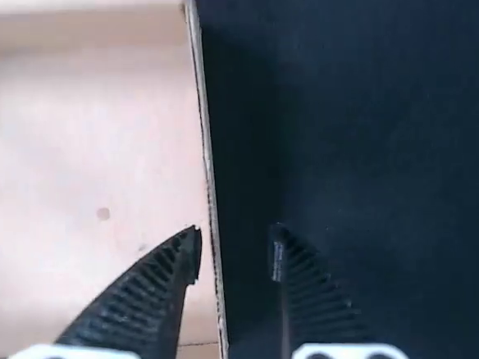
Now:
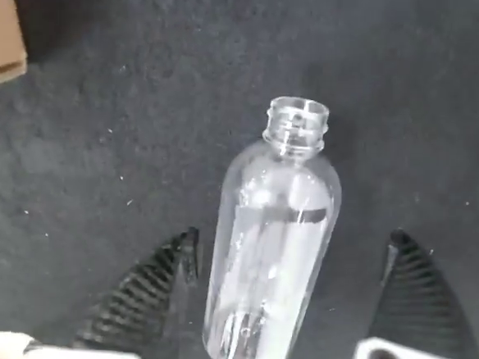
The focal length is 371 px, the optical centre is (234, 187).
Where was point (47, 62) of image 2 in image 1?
[239, 341]
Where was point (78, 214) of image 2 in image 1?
out of view
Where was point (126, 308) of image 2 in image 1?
on the gripper
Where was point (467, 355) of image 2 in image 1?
on the gripper
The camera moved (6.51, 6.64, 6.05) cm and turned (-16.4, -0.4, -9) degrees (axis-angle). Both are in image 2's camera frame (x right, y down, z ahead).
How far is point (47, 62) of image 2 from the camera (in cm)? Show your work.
In image 1: (239, 341)
Lens distortion: small
Without the rotation = (239, 341) rotated by (16.4, 0.4, 9) degrees = (227, 227)
Shift in x = 227 − 47 = 180 px
Pixels from centre = 227 − 234 = -7 px
Depth = (focal length × move right − pixels from centre × move ahead) ÷ shift = (371 × 6.51 − (-7) × 6.05) ÷ 180 = (2415.21 − (-42.35)) ÷ 180 = 2457.56 ÷ 180 = 13.7 cm
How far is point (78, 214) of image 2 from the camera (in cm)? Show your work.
In image 1: out of view, so can't triangulate
Depth ≈ 16.8 cm
